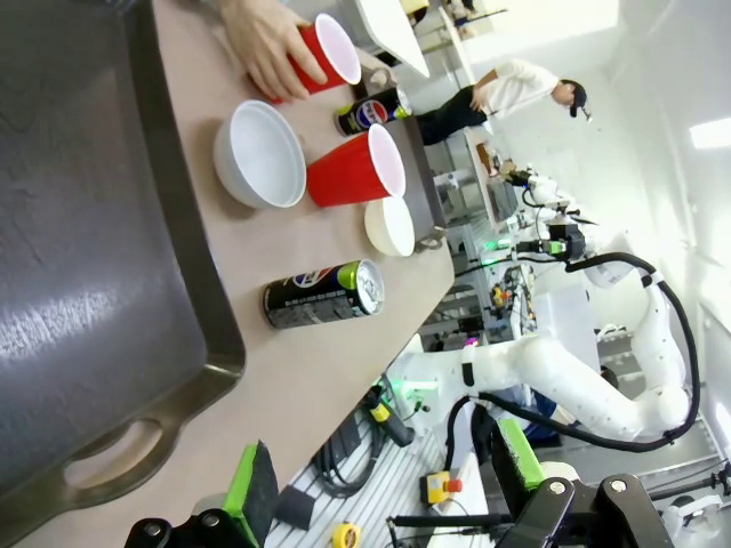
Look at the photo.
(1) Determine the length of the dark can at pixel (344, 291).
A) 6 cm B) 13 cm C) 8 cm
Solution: B)
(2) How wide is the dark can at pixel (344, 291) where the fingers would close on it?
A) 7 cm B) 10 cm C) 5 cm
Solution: C)
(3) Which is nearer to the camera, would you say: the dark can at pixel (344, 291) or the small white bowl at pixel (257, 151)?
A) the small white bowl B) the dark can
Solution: B)
